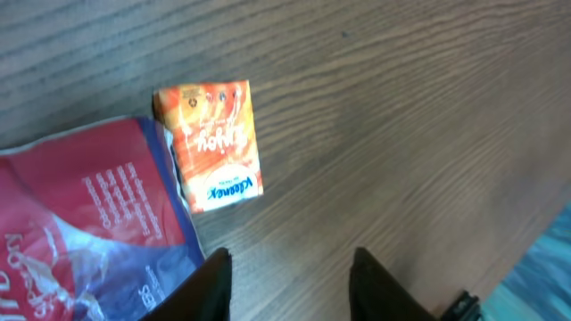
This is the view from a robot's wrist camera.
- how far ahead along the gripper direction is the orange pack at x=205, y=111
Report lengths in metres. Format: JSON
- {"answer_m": 0.088}
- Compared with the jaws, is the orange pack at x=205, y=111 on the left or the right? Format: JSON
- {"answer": "left"}
